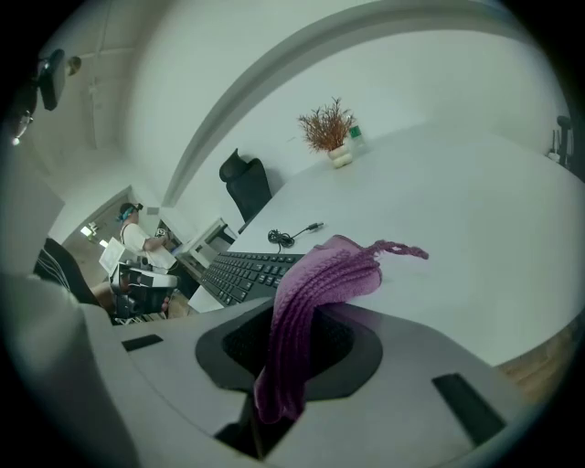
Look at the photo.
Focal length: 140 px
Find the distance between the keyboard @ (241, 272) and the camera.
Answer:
10.4 inches
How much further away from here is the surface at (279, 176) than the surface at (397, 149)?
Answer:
26.9 inches
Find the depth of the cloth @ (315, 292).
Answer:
3.0 inches
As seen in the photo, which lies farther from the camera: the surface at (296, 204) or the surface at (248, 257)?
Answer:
the surface at (296, 204)
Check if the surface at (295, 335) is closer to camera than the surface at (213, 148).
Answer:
yep
